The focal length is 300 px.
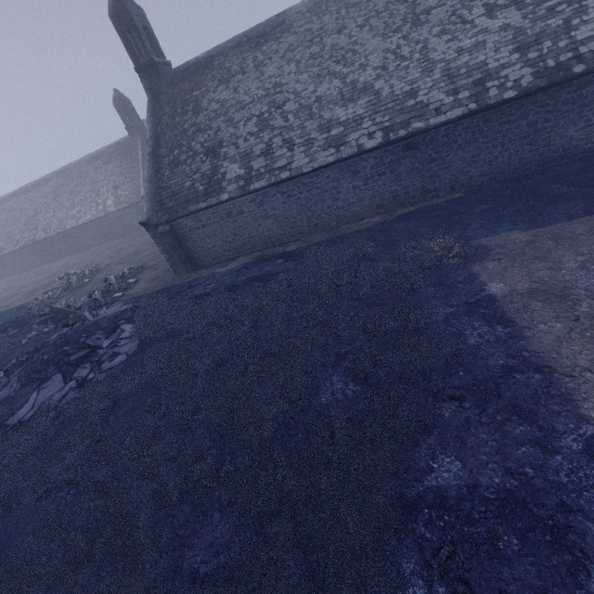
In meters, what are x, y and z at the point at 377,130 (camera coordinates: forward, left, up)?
(11.80, -3.19, 6.62)

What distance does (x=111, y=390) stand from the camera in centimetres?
877

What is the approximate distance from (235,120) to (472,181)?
36.4ft

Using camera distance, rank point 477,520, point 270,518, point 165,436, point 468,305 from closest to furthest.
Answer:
point 477,520 → point 270,518 → point 165,436 → point 468,305

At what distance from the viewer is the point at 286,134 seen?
1322 cm

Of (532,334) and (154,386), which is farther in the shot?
(154,386)

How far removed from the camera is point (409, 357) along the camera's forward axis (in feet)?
19.2

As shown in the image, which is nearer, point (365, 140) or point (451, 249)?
point (451, 249)

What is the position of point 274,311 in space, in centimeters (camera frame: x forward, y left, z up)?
(895, 69, -43)

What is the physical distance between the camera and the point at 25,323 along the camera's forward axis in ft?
61.2

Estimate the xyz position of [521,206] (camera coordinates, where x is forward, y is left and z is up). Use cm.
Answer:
(988, -745, 301)

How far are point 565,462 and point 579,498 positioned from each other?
448 mm

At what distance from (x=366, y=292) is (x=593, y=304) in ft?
15.3

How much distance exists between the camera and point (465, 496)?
13.6ft

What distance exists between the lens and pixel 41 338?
15672mm

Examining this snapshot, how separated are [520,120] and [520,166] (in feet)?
5.54

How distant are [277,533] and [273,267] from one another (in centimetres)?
970

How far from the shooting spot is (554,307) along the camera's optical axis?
6.19 meters

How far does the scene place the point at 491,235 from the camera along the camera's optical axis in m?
9.11

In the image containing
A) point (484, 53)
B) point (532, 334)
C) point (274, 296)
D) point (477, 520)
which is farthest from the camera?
point (484, 53)

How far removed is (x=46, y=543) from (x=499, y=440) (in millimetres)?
8156

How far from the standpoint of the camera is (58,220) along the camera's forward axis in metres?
35.3

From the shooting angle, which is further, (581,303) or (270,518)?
(581,303)
